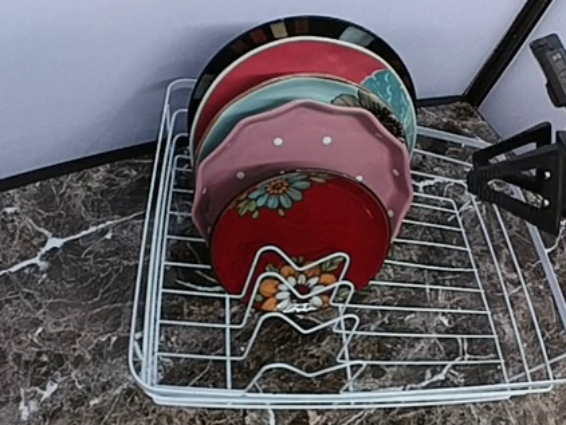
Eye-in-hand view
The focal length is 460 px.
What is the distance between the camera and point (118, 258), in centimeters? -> ~43.1 centimeters
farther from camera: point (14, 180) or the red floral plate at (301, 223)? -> point (14, 180)
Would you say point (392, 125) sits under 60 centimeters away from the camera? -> yep
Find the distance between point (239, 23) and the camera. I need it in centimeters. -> ~48.1 centimeters
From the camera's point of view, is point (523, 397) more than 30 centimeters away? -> yep
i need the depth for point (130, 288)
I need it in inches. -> ~16.3 inches
